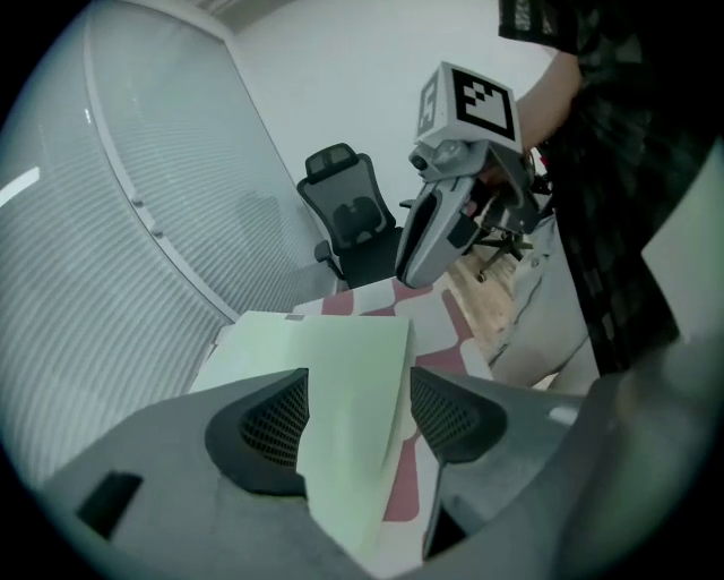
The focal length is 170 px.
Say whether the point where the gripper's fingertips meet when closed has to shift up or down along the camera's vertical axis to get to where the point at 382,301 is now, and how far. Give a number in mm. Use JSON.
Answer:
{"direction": "up", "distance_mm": 30}

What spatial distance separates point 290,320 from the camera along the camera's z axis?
0.23 meters

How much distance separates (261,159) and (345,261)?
84.2 cm

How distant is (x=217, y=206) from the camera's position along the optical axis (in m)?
0.50

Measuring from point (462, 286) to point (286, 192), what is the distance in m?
1.40

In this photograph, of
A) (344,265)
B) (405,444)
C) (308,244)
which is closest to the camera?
(405,444)

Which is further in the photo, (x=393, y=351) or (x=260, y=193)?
(x=260, y=193)

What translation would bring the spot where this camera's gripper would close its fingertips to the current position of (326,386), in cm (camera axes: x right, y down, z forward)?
(-4.4, 4.3, 4.0)

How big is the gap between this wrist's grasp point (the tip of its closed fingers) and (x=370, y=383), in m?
0.05

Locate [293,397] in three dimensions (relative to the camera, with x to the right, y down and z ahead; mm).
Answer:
(-32, 50, 68)

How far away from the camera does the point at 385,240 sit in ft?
3.67

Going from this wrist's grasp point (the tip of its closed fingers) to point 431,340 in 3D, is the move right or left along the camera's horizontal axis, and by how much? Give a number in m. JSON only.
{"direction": "right", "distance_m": 0.079}

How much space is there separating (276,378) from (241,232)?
77.5 centimetres

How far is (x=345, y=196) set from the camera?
3.453 feet

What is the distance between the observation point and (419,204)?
16.8 centimetres

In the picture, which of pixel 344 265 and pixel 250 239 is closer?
pixel 250 239

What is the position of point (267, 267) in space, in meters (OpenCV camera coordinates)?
(-0.450, -0.092, 0.741)

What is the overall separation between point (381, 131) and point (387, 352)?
147.6 centimetres

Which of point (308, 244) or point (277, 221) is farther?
point (308, 244)

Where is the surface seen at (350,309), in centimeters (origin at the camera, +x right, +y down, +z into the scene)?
(-2.2, 3.8, 29.0)

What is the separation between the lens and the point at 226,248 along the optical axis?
53.1cm

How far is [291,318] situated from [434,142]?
0.878ft

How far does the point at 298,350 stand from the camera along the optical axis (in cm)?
19.1

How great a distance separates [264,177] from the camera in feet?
2.68

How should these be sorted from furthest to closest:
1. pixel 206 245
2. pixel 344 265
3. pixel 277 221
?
pixel 344 265 > pixel 277 221 > pixel 206 245

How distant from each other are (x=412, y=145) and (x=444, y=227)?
1.43 metres

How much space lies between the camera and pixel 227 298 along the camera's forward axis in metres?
0.50
